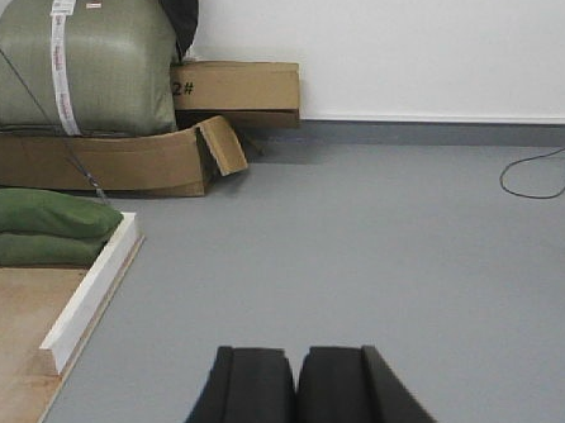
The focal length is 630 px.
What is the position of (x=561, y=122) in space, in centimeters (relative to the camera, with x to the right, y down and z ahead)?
(114.9, -36.7, 258.6)

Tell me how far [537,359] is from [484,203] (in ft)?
2.710

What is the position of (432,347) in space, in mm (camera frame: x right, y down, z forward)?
(366, 333, 1521)

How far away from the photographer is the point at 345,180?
239.5 centimetres

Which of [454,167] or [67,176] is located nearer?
[67,176]

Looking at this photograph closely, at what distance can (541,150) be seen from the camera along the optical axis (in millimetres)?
2626

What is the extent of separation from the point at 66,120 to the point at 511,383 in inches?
61.80

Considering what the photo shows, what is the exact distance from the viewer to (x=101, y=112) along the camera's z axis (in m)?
2.088

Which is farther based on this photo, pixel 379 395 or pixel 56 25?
pixel 56 25

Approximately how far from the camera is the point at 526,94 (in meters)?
2.564

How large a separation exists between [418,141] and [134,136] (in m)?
1.209

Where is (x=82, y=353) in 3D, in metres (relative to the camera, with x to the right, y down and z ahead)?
(-0.478, 0.343, 1.518)

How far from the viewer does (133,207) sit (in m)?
2.224

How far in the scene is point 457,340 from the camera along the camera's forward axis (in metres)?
1.544

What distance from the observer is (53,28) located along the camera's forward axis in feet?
6.919

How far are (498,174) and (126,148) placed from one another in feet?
4.589

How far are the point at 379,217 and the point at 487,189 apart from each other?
1.548 feet

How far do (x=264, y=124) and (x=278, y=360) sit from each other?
233.9 cm

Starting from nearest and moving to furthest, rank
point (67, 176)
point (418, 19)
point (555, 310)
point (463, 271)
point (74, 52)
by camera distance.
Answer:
point (555, 310) < point (463, 271) < point (74, 52) < point (67, 176) < point (418, 19)

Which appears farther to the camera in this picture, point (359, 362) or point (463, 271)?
point (463, 271)

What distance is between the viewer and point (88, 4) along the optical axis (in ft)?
7.095

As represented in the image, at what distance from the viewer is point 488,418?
131.3 centimetres

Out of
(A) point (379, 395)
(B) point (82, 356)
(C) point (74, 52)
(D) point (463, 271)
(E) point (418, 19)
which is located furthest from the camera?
(E) point (418, 19)
